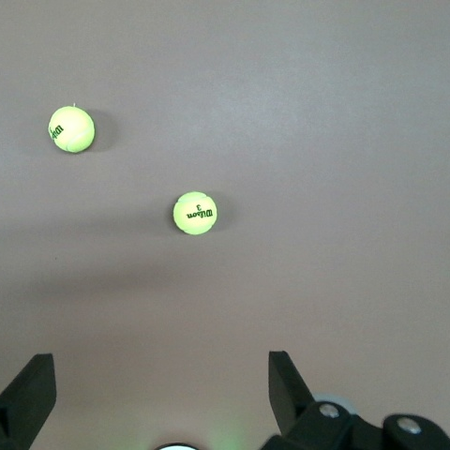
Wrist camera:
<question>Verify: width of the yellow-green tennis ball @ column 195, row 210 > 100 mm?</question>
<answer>No</answer>
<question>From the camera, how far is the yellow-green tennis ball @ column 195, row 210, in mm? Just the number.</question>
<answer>551</answer>
